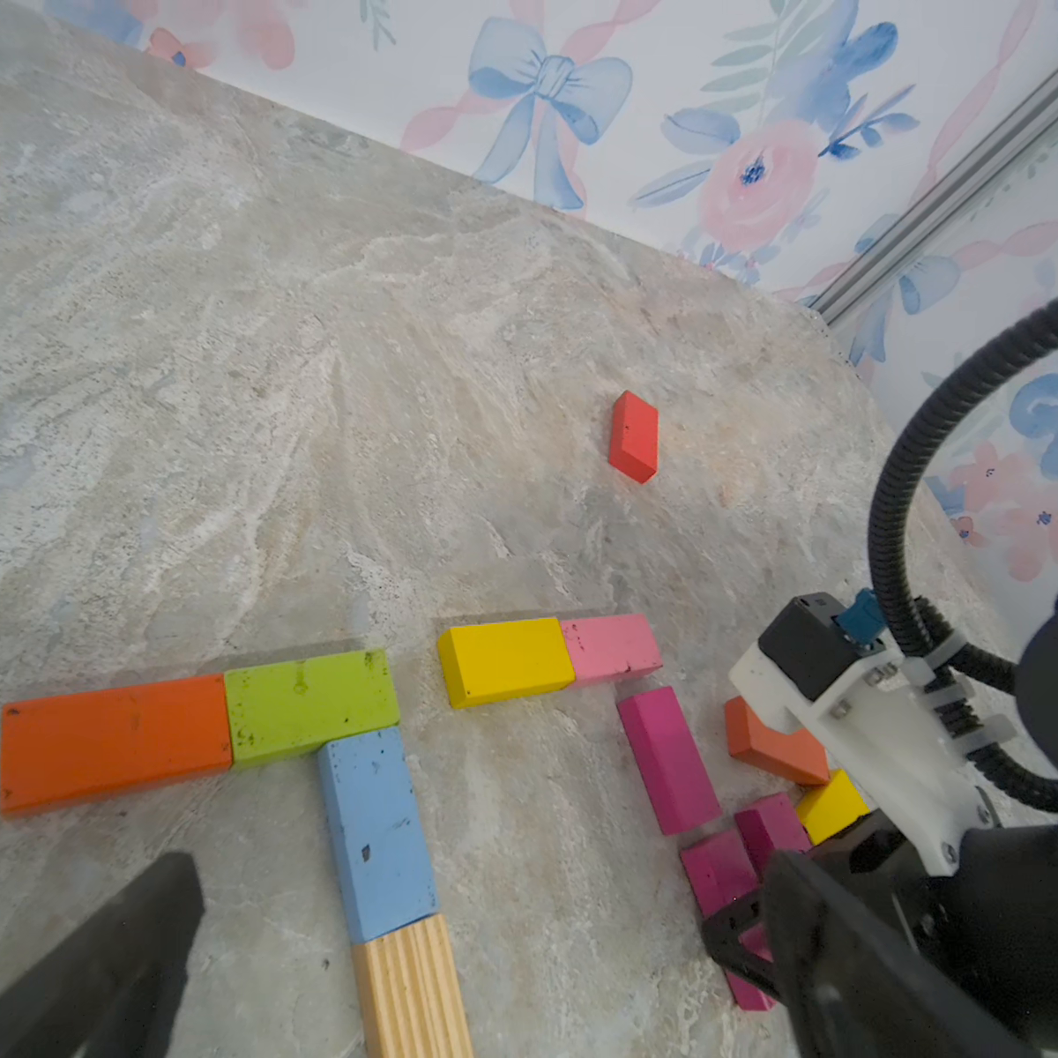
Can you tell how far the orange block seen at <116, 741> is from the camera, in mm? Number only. 177
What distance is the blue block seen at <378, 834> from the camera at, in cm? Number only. 19.9
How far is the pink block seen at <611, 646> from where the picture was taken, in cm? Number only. 28.9
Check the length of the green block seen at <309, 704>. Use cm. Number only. 5.7
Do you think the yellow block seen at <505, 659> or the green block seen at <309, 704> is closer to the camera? green block
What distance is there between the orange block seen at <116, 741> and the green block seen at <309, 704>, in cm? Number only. 5.7
